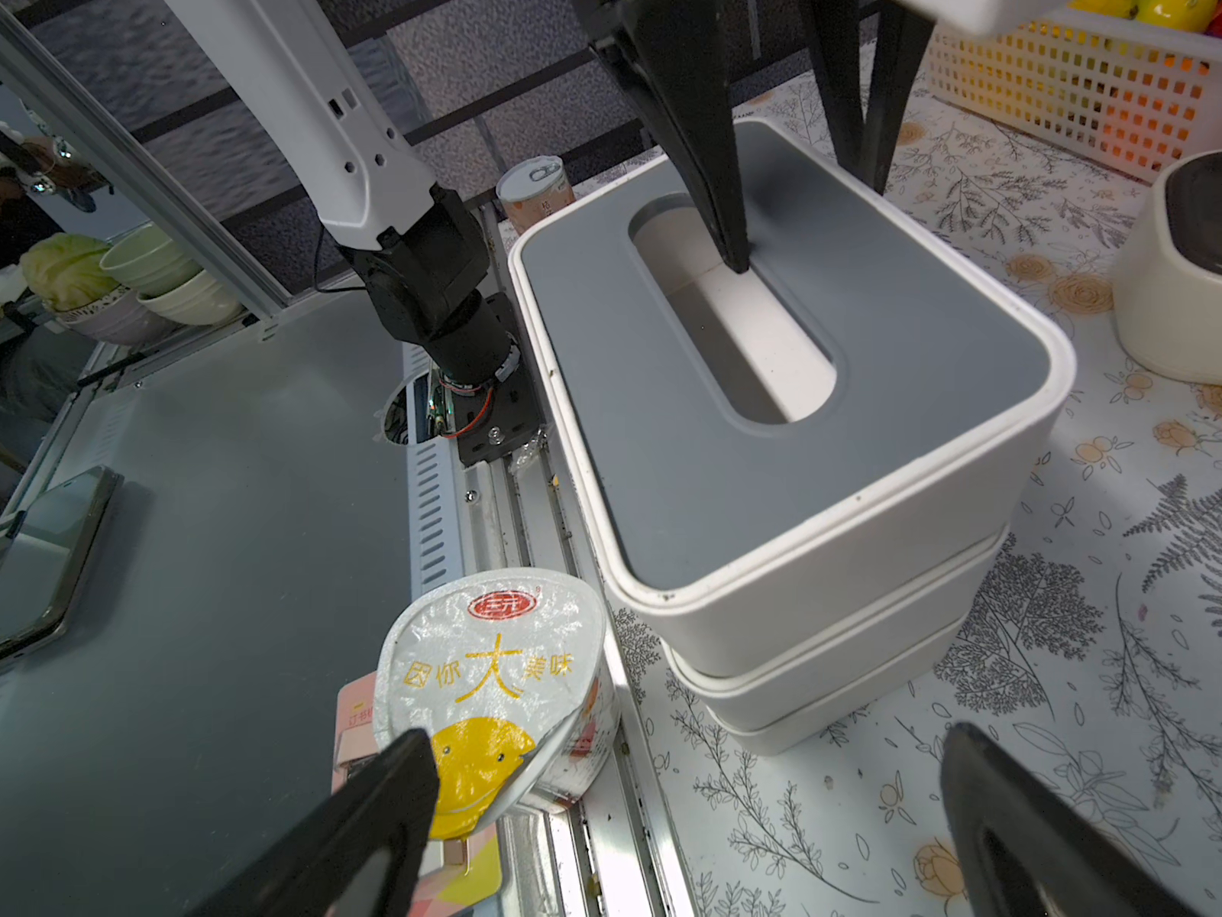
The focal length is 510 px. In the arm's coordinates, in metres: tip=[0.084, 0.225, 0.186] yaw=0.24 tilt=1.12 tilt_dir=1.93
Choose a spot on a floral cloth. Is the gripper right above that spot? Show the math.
Floral cloth: pixel (1177, 657)
Spot straight below the gripper: (778, 827)
Gap right in the image ≈ 0.187 m
Gap up in the image ≈ 0.058 m
Image right, in the arm's axes = (cos(yaw), sin(yaw)) = (cos(0.24), sin(0.24)) = (0.971, 0.238)
Image up, in the arm's axes = (-sin(yaw), cos(yaw)) = (-0.238, 0.971)
Move = gap right × image right + gap up × image up = 0.187 × (0.971, 0.238) + 0.058 × (-0.238, 0.971) = (0.168, 0.101) m
Target = tip + move = (0.084, 0.225) + (0.168, 0.101) = (0.252, 0.326) m
Distance to move = √(0.168² + 0.101²) = 0.196 m
Lined up (within 0.02 m)? 0.196 ≥ 0.02, so no
